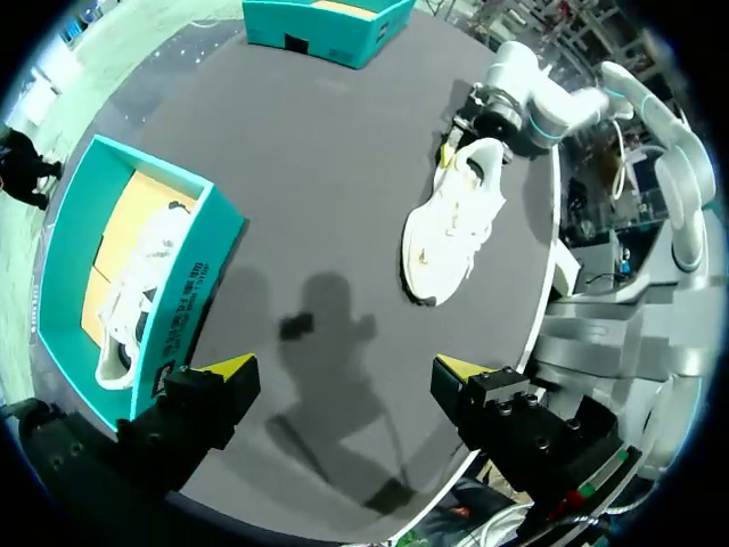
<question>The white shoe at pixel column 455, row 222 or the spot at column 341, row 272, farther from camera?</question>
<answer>The spot at column 341, row 272.</answer>
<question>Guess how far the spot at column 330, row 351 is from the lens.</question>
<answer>0.349 meters.</answer>
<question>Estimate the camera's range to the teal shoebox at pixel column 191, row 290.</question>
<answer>0.248 meters.</answer>
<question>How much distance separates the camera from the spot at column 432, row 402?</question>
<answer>0.379 meters.</answer>
